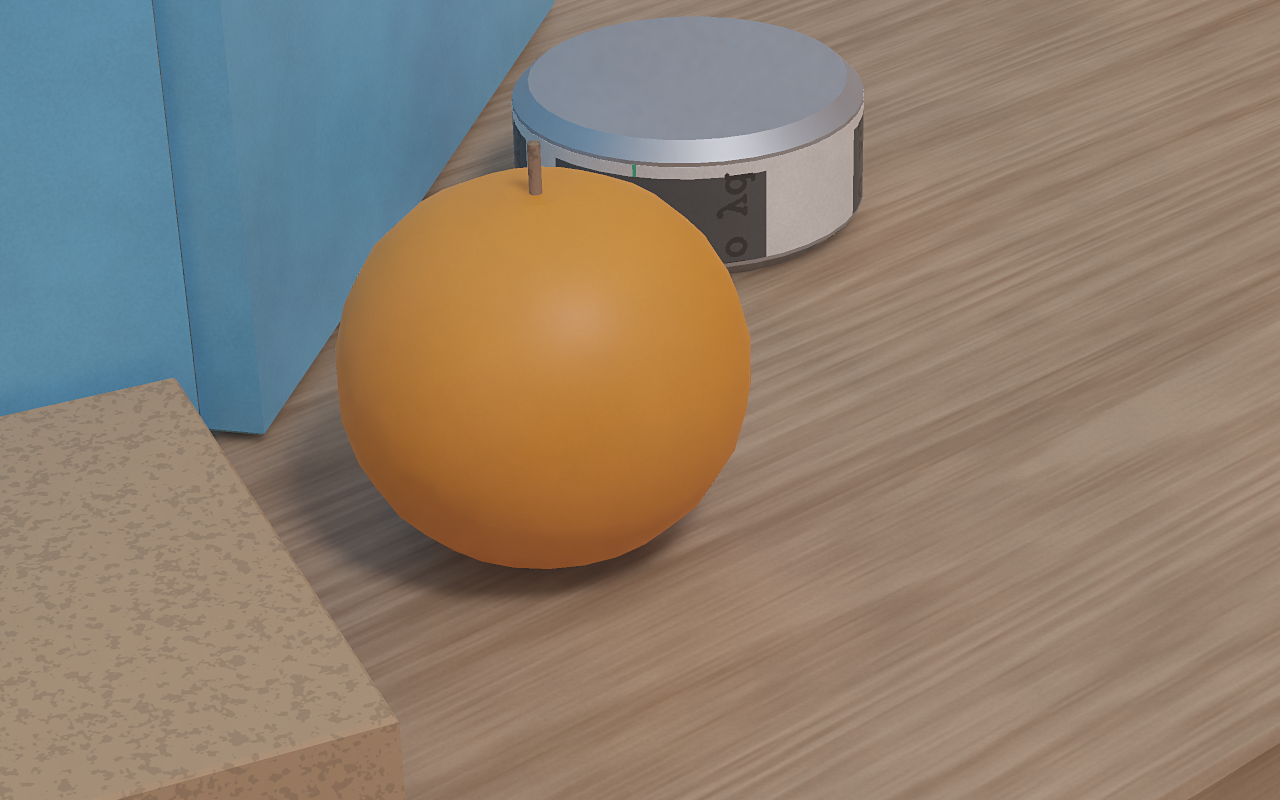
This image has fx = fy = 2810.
> How far does pixel (769, 725) lie from the point of view of this shot, in centimetres?
Around 50.3 cm
> Not the pixel distance, the real one: how far is pixel (769, 725) from the can near (707, 127), in centimetres?
Around 19.0 cm
> How far are pixel (66, 536) and pixel (37, 485) from each other, in centimetres?
Around 2.1 cm
> From this vantage point, how far off is the can near (707, 127), in centimetres?
Around 64.9 cm
> Let me know the depth of pixel (1225, 284). [centimetres]
Around 65.0 cm
> what is distance of pixel (37, 485) to the camera
[centimetres]
Around 54.1 cm
